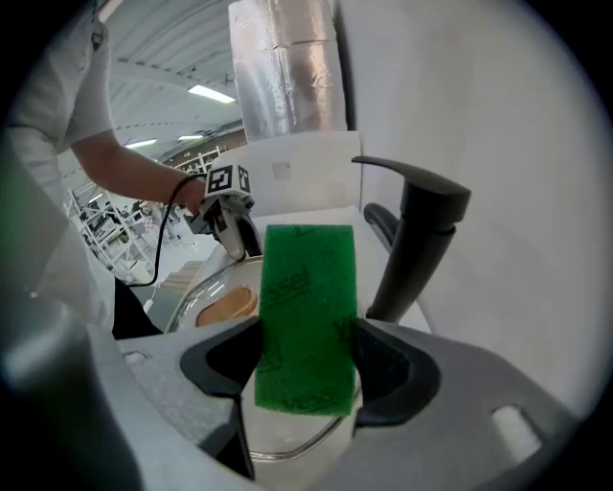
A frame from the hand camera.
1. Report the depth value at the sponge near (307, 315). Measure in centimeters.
8.6 cm, roughly.
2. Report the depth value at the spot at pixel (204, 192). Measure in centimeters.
24.6 cm, roughly.
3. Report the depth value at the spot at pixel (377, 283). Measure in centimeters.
21.7 cm, roughly.
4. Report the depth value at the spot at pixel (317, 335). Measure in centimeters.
8.1 cm, roughly.
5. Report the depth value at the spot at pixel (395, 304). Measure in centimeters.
12.2 cm, roughly.
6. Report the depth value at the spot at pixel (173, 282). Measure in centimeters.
158.8 cm, roughly.
